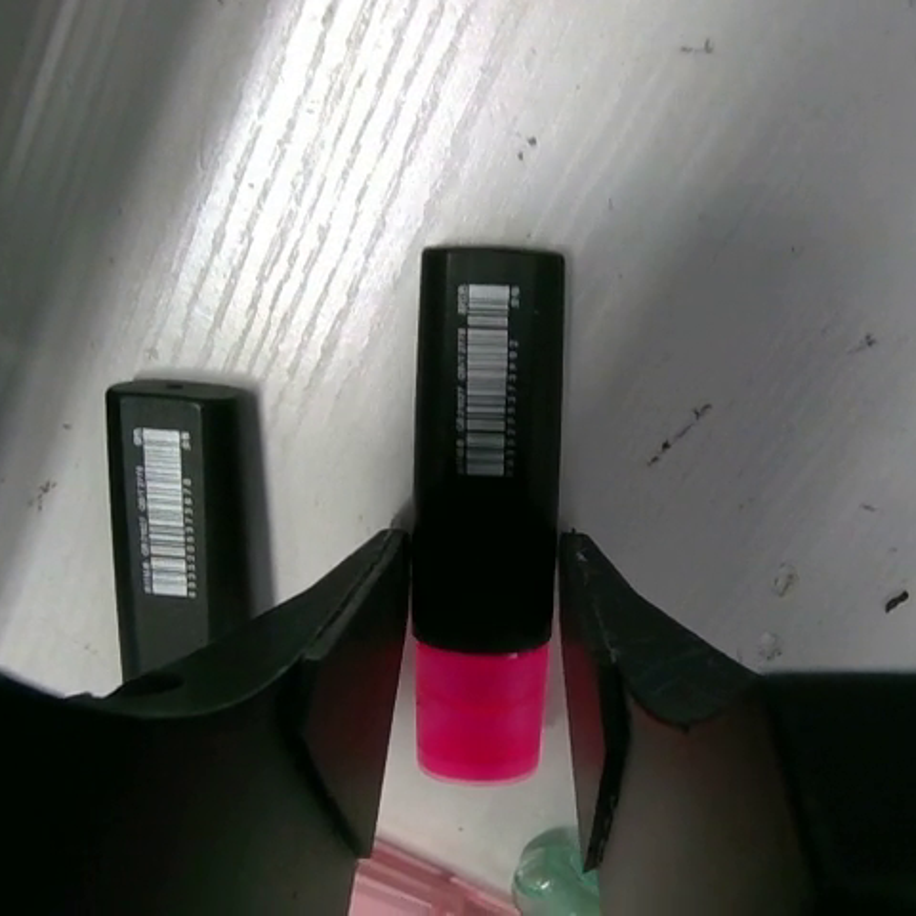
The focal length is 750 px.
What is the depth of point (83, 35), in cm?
11.9
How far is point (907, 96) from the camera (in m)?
0.12
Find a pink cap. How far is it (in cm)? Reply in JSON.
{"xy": [478, 701], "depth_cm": 14.4}
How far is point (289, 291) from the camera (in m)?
0.13
